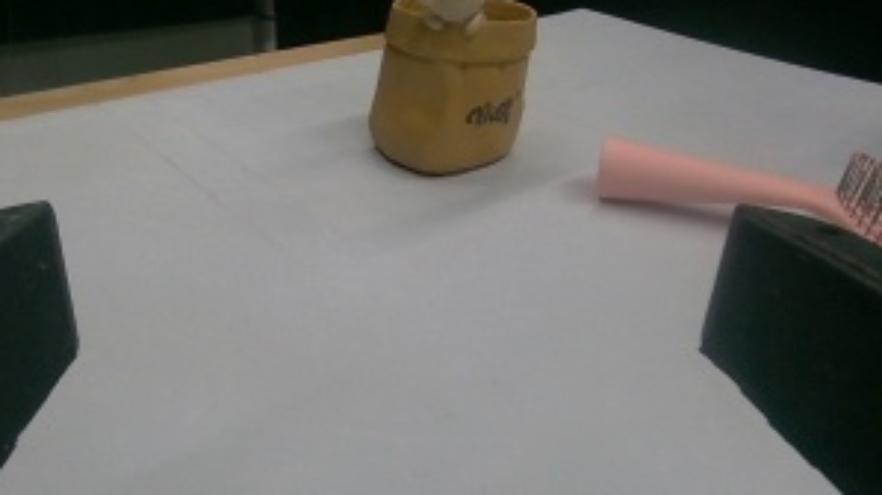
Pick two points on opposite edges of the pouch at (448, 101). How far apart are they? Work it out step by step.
True size ≈ 7.1 cm
Opposite edges: (435, 176), (461, 31)
Apparent size = √((461 − 435)² + (176 − 31)²) = 147 px
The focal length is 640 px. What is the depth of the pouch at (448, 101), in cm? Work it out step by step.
Distance = focal length × true size ÷ apparent size = 640 × 7.1 ÷ 147 = 30.9 cm
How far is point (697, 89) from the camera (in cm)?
47.5
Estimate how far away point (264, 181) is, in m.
0.321
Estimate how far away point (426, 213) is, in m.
0.301
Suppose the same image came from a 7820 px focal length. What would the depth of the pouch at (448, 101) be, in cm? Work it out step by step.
Distance = focal length × true size ÷ apparent size = 7820 × 7.1 ÷ 147 = 377.7 cm
